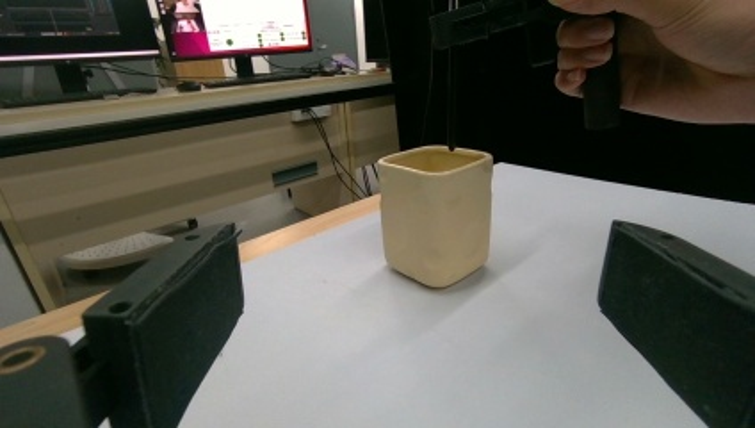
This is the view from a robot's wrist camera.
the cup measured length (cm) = 13.6
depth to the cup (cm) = 30.7
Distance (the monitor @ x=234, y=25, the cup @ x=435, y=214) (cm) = 161.7
